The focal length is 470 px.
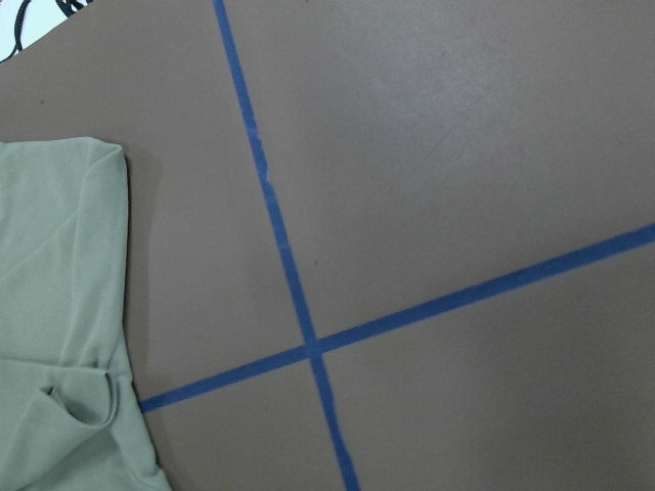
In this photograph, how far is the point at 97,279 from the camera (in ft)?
1.275

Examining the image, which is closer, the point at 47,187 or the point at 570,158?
the point at 570,158

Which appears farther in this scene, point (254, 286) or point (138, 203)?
point (138, 203)

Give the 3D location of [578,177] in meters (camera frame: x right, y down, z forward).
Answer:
(0.151, -0.040, 0.286)

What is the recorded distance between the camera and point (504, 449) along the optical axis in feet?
0.898

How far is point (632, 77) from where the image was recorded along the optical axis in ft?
0.936

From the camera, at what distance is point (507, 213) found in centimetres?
29.7

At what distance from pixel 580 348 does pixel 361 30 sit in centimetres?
26.7

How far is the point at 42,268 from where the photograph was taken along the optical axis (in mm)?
434

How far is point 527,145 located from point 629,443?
0.180 metres

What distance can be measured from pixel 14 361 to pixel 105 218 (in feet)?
0.529

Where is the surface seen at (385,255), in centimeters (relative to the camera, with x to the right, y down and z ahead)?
(3.8, 0.8, 32.0)

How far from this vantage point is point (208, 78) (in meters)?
0.406

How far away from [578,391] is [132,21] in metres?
0.481

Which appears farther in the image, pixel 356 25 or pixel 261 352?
pixel 356 25

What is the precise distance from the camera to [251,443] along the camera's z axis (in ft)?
1.082

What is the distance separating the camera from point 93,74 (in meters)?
0.460

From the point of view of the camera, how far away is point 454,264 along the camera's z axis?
302 millimetres

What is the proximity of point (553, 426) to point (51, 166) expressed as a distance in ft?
1.548

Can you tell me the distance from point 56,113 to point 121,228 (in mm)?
168

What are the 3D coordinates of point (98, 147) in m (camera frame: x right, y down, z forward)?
(-0.202, -0.085, 0.416)

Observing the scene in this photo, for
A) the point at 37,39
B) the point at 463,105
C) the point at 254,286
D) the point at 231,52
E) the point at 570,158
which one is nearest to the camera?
the point at 570,158

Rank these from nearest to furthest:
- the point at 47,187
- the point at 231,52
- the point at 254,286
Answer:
the point at 254,286
the point at 231,52
the point at 47,187
